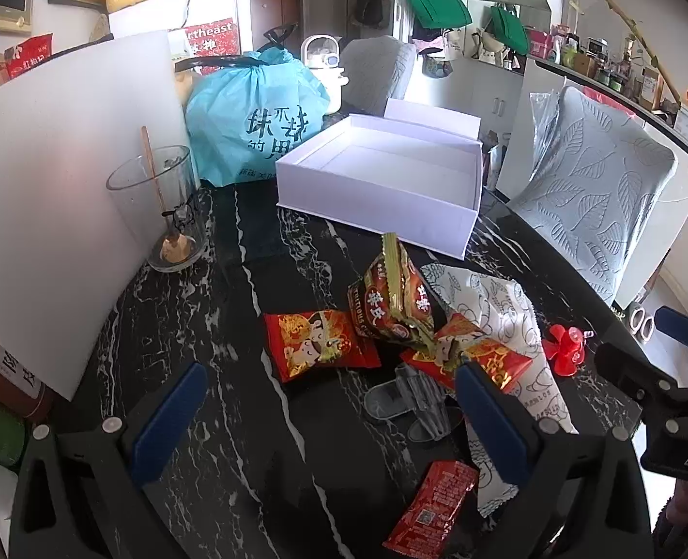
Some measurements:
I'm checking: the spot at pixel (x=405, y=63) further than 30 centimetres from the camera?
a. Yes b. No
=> a
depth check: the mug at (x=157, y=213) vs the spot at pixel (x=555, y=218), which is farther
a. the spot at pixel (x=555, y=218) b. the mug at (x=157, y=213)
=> a
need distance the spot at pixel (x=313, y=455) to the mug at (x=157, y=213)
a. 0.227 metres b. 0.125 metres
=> a
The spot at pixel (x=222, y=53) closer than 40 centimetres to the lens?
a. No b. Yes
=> a
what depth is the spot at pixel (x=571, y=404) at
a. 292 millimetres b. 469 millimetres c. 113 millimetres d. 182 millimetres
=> d
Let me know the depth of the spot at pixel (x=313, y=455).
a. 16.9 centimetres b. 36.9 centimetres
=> a
